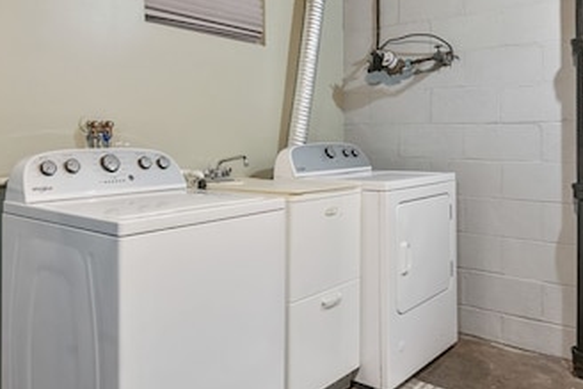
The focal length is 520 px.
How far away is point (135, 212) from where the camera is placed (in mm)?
1527

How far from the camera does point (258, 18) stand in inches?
115

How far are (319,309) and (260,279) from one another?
0.49m

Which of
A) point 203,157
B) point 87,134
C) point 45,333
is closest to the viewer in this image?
point 45,333

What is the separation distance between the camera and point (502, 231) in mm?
2981

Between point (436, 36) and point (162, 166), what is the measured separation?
6.33ft

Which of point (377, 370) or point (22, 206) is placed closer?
point (22, 206)

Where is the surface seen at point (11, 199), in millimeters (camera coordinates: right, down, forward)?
(-967, 12, 1792)

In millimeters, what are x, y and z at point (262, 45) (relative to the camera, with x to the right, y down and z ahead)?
(-171, -876, 2935)

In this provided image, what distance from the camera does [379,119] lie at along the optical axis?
3385mm

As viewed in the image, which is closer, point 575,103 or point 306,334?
point 306,334

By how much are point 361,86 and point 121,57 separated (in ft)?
5.69

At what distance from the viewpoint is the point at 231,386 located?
5.72ft

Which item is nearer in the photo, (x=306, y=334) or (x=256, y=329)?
(x=256, y=329)

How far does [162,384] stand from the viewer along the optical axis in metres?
1.52

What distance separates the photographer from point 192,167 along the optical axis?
102 inches

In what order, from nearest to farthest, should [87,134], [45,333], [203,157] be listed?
1. [45,333]
2. [87,134]
3. [203,157]

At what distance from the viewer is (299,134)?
293 cm

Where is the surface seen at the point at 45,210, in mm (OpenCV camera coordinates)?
(-764, 44, 1614)

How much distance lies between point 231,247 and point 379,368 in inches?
44.8

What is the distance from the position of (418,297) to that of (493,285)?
69 cm

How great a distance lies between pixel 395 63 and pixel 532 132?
88 cm

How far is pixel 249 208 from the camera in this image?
68.8 inches
